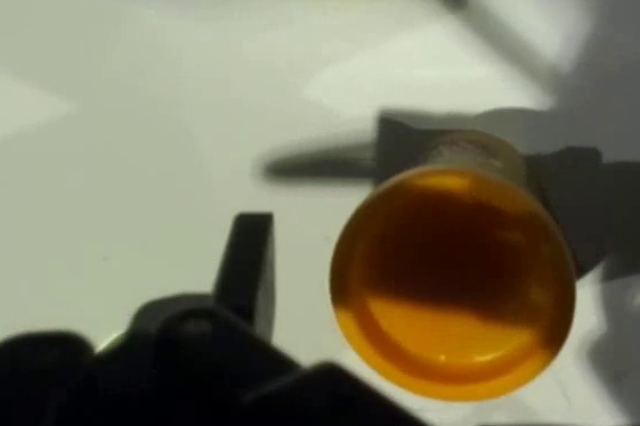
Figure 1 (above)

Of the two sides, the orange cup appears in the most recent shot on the right.
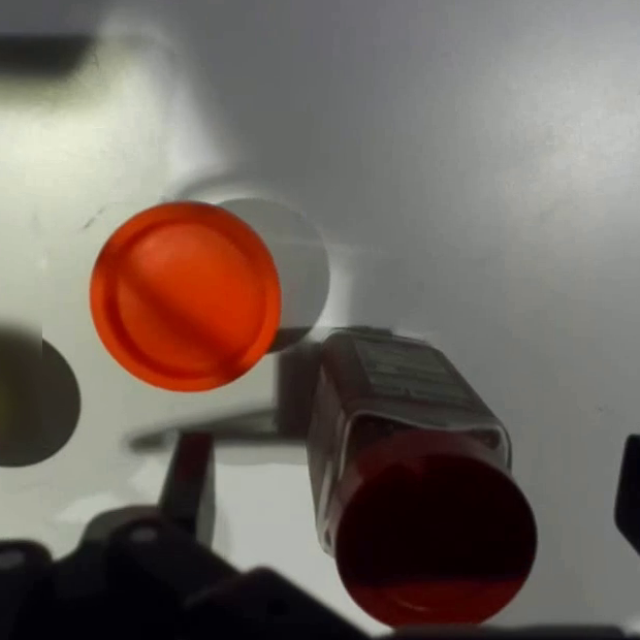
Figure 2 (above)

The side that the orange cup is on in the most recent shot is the left.
